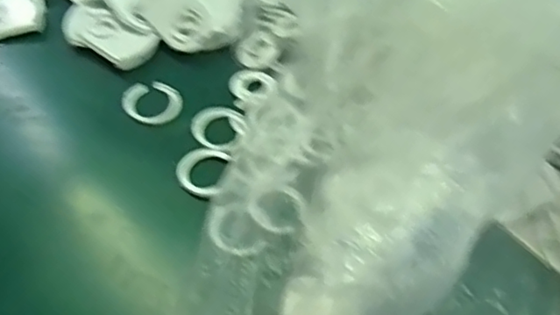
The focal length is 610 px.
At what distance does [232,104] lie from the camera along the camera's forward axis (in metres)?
0.607

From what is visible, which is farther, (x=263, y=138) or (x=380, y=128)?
(x=263, y=138)

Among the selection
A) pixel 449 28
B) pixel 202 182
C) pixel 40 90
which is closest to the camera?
pixel 449 28

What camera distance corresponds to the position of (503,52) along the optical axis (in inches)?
19.05

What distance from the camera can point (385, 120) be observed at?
1.691ft

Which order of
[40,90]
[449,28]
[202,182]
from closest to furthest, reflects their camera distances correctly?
[449,28] → [202,182] → [40,90]

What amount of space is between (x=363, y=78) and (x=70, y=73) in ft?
1.023

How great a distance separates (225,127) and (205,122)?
0.067ft

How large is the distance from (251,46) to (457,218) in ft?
1.016

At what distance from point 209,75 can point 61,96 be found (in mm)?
153

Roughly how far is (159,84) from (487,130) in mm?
322

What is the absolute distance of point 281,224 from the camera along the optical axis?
0.522m

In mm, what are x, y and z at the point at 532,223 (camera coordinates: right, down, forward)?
(225, 59, 556)

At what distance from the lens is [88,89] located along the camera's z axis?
0.629m

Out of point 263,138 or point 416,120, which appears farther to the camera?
point 263,138

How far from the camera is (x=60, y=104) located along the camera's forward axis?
2.022ft

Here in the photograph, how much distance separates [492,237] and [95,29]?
0.446 m

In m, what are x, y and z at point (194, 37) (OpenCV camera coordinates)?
(-0.092, -0.128, 0.653)

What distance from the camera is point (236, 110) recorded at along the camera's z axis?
0.604 metres

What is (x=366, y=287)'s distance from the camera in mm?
455

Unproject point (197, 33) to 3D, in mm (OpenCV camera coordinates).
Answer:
(-88, -132, 650)

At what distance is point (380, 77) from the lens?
52.6cm
